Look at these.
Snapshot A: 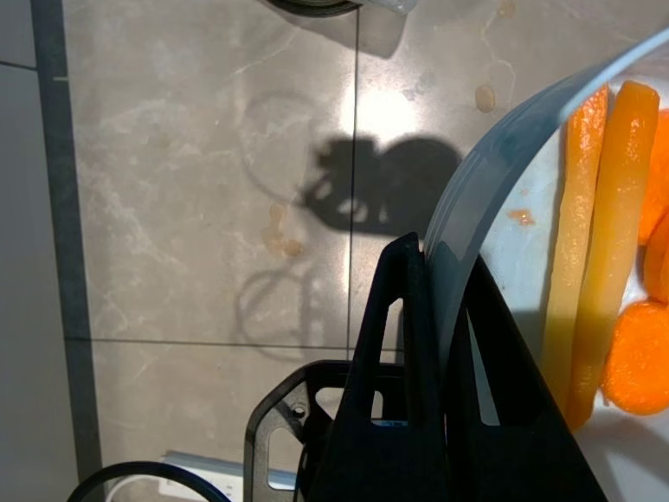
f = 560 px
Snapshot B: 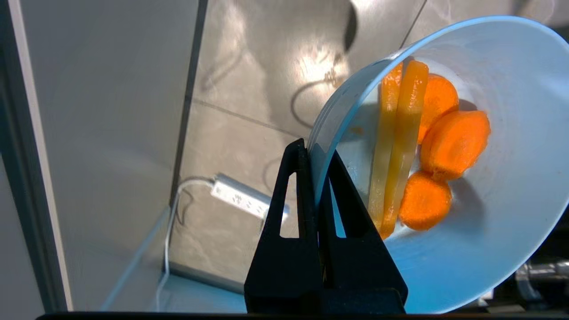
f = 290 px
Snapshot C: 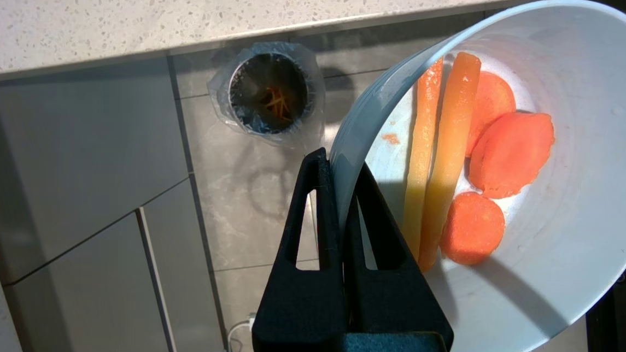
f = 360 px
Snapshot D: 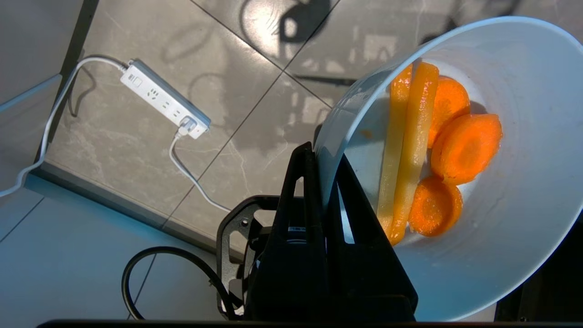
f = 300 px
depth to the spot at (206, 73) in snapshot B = 617 millimeters.
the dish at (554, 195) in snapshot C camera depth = 168 millimeters.
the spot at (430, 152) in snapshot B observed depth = 137 millimeters.
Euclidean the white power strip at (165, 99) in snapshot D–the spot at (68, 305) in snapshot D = 503 millimeters.
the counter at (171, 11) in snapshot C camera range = 301 millimeters.
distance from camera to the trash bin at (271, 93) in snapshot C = 942 millimeters.
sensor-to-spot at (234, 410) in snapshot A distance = 841 millimeters.
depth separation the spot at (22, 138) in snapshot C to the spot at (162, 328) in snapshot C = 317 millimeters.
